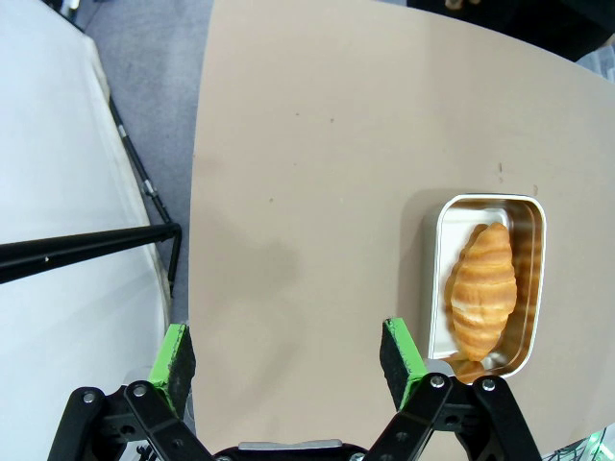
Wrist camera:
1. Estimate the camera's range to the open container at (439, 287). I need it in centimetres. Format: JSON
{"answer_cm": 34.5}
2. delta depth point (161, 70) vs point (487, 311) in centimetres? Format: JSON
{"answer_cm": 77.7}
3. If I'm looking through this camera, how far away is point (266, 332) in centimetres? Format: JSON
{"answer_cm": 33.6}
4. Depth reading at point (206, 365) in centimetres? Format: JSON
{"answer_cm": 33.5}
